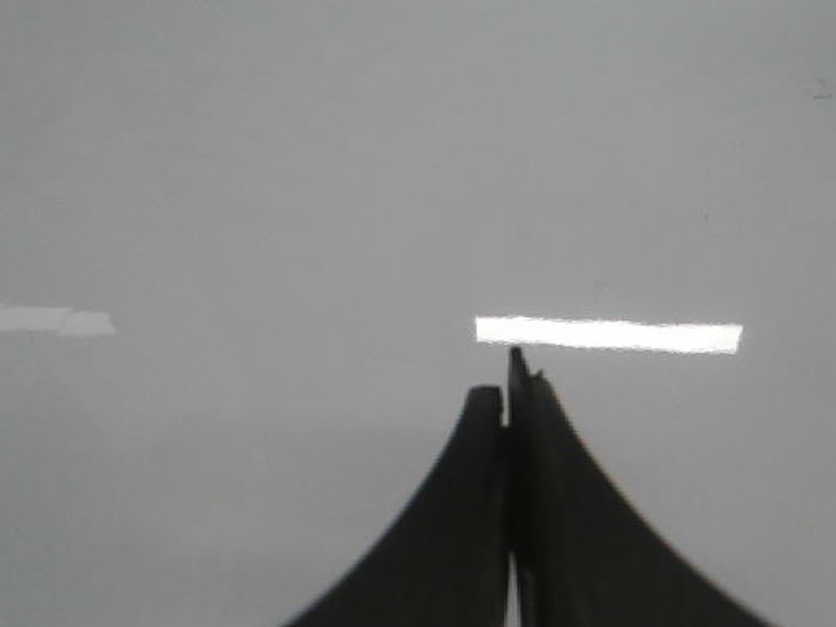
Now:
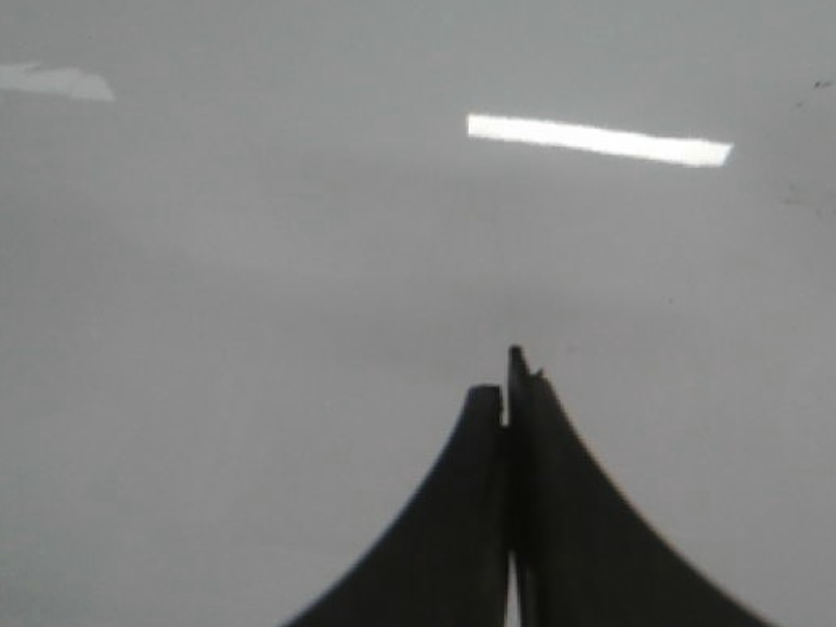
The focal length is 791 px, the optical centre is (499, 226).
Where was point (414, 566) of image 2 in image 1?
on the gripper
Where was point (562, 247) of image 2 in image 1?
[575, 170]
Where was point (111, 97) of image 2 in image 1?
[80, 56]
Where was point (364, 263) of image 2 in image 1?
[353, 206]
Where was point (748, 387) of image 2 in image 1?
[811, 312]
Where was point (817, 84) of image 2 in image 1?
out of view
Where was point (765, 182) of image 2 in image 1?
[791, 81]
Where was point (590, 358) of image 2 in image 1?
[620, 294]
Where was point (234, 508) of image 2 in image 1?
[196, 524]
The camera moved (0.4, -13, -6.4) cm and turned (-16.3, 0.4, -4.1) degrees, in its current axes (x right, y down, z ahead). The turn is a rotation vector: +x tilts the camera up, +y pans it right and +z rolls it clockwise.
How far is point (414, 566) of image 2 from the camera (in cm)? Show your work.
Match in image 1: it moves with the camera, so can't triangulate
Depth by eye ≈ 7.0 cm
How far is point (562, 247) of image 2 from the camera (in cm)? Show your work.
Match in image 1: (575, 170)
Lens distortion: small
With the camera's turn undone = (575, 170) rotated by (16.3, -0.4, 4.1) degrees = (586, -61)
Disparity in y = -61 - 247 = -308 px
Pixels from centre = -61 - 226 = -287 px
Depth = (focal length × move down - pixels from centre × move ahead) / disparity = (791 × (-13) - (-287) × (-6.4)) / (-308) = (-10283 - 1836.8) / (-308) = -12119.8 / (-308) = 39.3 cm
